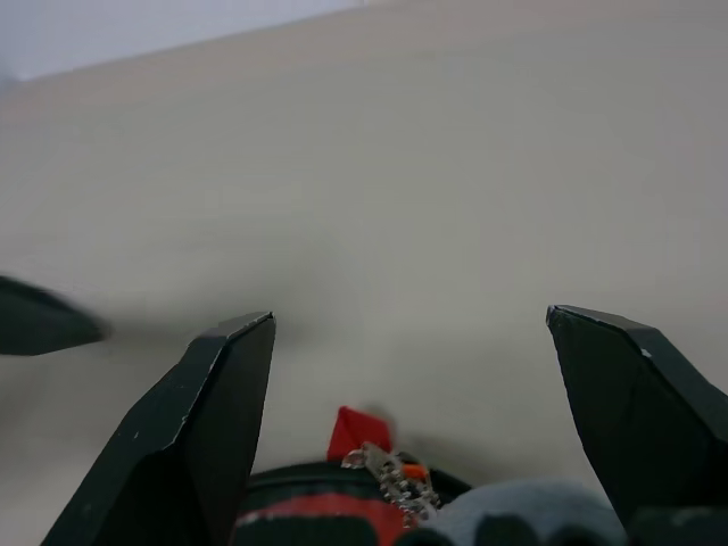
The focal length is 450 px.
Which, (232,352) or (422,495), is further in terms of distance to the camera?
(422,495)

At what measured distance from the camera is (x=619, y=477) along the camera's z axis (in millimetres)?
75

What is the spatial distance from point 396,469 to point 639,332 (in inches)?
3.93

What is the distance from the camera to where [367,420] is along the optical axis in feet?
0.553

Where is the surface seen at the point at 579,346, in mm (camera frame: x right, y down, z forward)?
(45, 15, 90)

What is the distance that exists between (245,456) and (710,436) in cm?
7.1

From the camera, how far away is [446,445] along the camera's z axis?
0.536 feet

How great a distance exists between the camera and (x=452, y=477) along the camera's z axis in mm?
152

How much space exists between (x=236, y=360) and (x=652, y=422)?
6.7 centimetres

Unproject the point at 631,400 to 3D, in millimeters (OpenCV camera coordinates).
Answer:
(45, 21, 73)

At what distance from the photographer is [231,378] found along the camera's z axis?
0.244ft

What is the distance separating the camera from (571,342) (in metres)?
0.094

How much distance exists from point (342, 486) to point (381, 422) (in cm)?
2.6

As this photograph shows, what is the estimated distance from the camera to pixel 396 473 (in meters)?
0.149

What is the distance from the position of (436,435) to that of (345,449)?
3.4cm

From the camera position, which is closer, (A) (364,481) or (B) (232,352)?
(B) (232,352)

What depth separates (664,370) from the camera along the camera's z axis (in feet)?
0.222

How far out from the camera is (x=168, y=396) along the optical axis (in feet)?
0.213

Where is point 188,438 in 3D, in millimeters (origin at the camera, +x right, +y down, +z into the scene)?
(-23, 23, 61)

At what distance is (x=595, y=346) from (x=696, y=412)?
23 millimetres
